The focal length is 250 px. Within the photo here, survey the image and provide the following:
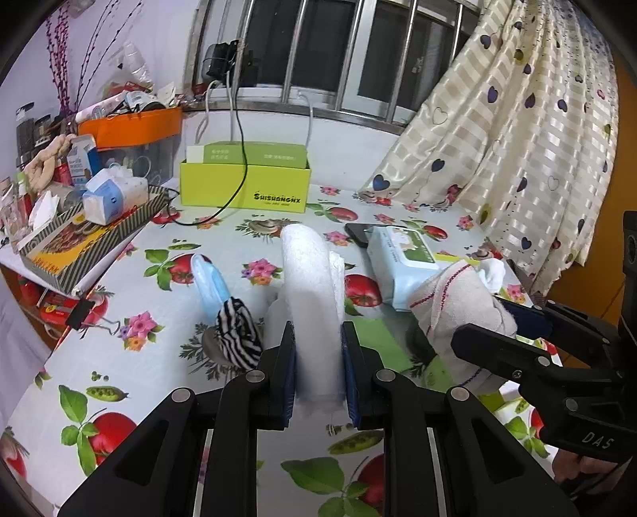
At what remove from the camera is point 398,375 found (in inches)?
3.01

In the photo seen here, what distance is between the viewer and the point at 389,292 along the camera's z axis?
295 mm

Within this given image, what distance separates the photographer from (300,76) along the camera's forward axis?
53.9cm

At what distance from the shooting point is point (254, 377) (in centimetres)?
7.6

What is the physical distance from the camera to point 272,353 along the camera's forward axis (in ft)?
0.310

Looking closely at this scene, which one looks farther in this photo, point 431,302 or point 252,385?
point 431,302

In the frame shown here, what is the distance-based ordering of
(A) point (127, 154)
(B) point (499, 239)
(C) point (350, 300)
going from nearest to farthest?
(C) point (350, 300) → (A) point (127, 154) → (B) point (499, 239)

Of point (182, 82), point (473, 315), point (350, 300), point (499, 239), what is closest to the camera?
point (473, 315)

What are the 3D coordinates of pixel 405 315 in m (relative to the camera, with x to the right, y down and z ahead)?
(0.119, 0.066, 0.311)

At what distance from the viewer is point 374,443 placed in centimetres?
17.2

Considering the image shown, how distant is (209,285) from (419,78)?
0.797 m

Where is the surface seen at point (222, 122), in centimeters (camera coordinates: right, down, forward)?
(-25.2, -38.9, 54.0)

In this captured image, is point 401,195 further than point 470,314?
Yes

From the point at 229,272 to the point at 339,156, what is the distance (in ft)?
1.487

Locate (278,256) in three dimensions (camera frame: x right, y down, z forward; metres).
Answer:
(-0.058, -0.016, 0.370)

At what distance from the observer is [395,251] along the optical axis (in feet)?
1.050

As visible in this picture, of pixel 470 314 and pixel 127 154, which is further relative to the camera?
pixel 127 154

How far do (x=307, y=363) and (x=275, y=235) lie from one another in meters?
0.344

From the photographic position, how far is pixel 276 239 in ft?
1.328

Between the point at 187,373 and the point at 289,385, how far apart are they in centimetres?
17.5

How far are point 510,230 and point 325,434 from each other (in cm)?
93.0

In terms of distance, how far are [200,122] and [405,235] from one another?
0.596 m

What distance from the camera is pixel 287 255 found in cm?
12.6
